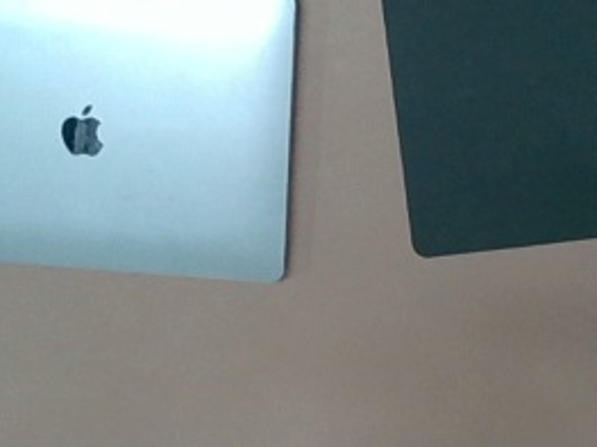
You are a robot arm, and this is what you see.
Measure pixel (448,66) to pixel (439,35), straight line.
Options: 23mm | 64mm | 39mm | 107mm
23mm
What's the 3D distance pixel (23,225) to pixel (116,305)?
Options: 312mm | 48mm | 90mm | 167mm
90mm
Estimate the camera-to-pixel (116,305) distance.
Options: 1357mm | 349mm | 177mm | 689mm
689mm
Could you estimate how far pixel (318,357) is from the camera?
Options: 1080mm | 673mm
673mm
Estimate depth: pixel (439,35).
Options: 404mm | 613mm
613mm
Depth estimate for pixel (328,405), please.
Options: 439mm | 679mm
679mm
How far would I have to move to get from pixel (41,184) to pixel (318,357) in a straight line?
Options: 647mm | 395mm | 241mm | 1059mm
241mm
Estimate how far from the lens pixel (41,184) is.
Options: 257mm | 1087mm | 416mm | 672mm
672mm
